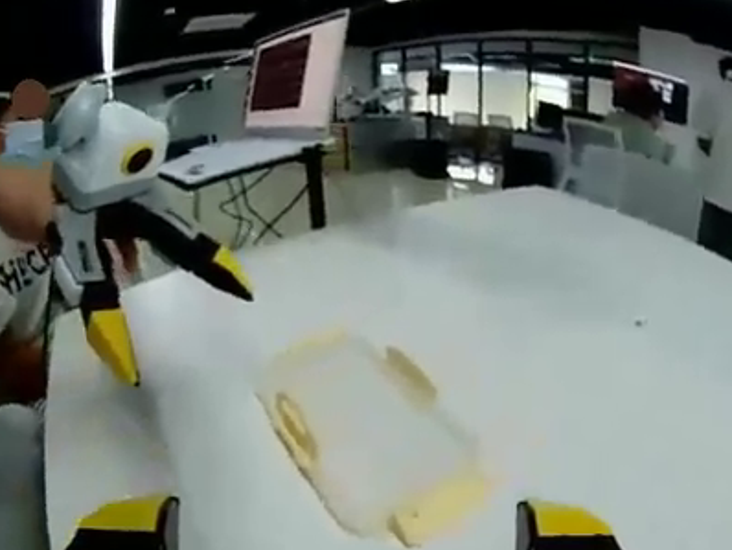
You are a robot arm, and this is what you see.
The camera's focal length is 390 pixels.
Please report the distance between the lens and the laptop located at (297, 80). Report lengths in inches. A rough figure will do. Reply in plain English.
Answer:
The estimated depth of the laptop located at (297, 80) from the camera is 27 inches.
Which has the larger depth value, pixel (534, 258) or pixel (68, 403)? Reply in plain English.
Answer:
Comparing pixel (534, 258) with pixel (68, 403), the object at greater depth is pixel (534, 258).
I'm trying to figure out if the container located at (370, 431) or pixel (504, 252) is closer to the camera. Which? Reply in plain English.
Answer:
Looking at the container located at (370, 431) and pixel (504, 252), the camera sits closer to the container located at (370, 431).
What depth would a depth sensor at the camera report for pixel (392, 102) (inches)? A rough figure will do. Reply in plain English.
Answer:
Seen from the camera, pixel (392, 102) lies at a depth of 206 inches.
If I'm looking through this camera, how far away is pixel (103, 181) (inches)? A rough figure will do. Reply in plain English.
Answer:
The photo places pixel (103, 181) at a depth of 8 inches.
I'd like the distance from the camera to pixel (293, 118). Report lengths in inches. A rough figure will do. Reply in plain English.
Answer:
Seen from the camera, pixel (293, 118) lies at a depth of 27 inches.
